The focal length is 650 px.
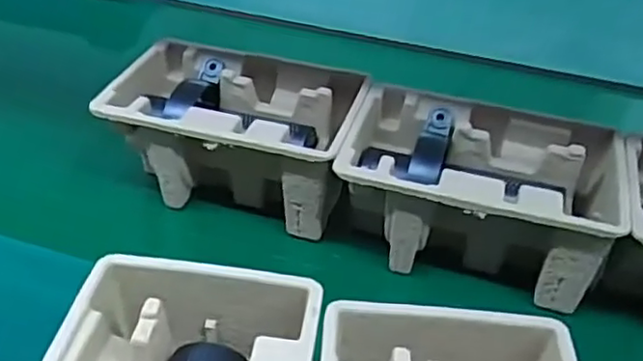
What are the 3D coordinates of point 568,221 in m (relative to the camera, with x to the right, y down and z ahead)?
(0.180, 0.030, 0.478)

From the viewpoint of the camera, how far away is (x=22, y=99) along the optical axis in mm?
1529

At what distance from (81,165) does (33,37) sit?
326 mm

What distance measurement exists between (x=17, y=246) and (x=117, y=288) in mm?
243

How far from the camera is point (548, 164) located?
554 millimetres

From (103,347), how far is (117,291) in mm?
38

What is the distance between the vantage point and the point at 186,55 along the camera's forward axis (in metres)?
0.65

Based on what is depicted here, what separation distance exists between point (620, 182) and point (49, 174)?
1423 millimetres

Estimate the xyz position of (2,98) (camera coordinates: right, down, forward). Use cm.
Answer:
(-73.7, -18.8, 151.1)

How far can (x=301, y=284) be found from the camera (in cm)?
40.4

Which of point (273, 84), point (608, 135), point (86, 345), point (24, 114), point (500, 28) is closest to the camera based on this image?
point (86, 345)

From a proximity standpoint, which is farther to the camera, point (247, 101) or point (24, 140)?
point (24, 140)

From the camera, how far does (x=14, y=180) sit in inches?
62.23

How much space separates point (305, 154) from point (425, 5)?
715 mm

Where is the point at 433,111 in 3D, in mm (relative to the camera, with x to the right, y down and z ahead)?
(100, -62, 589)

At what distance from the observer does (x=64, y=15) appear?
4.865 ft

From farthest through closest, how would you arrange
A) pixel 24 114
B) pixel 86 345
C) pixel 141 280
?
pixel 24 114
pixel 141 280
pixel 86 345

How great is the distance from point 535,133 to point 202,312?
1.091 feet

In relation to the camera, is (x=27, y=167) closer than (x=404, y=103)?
No

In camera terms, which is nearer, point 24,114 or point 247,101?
point 247,101

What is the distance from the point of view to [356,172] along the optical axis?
51.0cm

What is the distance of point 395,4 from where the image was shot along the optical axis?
1.16m

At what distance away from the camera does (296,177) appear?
55.4 cm
